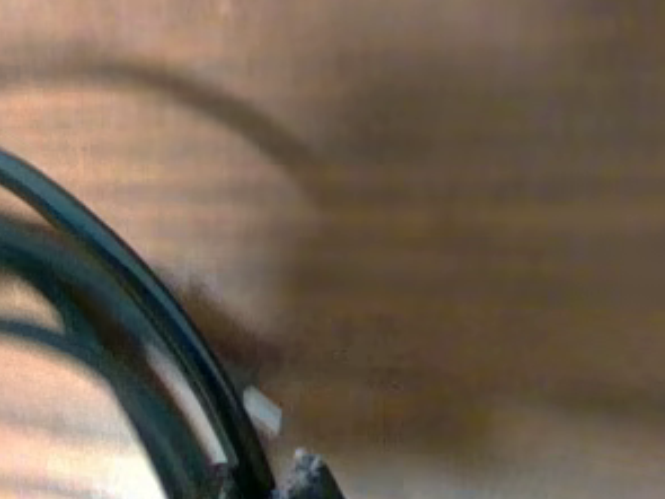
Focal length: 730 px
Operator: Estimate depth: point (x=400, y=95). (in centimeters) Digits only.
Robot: 11.8
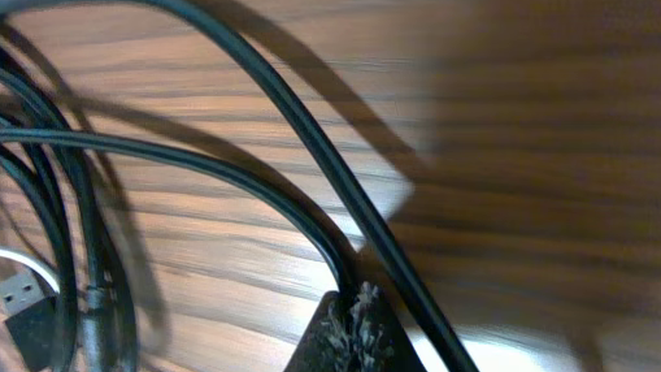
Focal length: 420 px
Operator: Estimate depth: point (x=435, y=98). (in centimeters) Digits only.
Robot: 7.4
